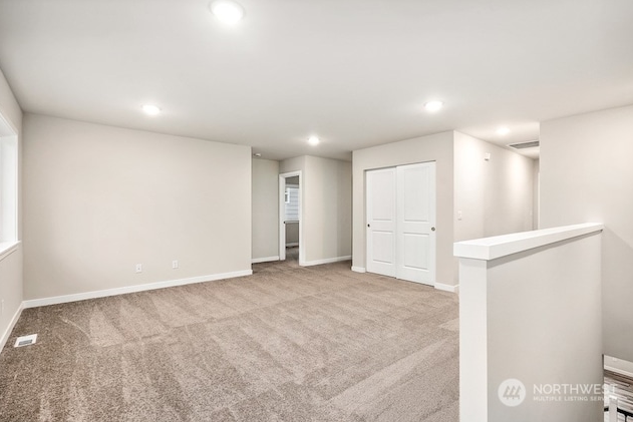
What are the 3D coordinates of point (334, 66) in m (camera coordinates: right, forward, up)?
(0.15, 2.51, 1.22)

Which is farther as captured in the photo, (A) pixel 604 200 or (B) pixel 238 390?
(A) pixel 604 200

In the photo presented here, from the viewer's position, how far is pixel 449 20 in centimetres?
190

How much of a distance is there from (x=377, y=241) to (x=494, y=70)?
3.70 metres

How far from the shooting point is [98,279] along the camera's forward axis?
425 centimetres

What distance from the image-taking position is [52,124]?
3929 millimetres

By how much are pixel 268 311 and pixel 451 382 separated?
219 cm

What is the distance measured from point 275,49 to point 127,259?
3.89 metres

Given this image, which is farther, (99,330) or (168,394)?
(99,330)

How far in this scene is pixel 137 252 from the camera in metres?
4.57

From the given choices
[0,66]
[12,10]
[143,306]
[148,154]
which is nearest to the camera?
[12,10]

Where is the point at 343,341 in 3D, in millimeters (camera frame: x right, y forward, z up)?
(259, 2821, -1240)

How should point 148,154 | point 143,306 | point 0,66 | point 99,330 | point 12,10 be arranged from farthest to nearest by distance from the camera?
1. point 148,154
2. point 143,306
3. point 99,330
4. point 0,66
5. point 12,10

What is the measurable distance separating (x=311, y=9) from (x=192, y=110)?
2412 millimetres

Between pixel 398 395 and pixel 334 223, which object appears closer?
pixel 398 395

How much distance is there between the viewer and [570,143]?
12.8ft

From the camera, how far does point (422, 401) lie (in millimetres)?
1953

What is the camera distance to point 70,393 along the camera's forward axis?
80.4 inches

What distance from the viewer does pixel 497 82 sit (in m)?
2.84

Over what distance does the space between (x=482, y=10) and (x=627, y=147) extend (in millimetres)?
3192

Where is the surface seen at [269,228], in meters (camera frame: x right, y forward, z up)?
(-1.15, 7.30, -0.42)

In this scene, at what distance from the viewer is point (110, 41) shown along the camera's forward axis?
214cm

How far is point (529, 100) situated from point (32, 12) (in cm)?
437
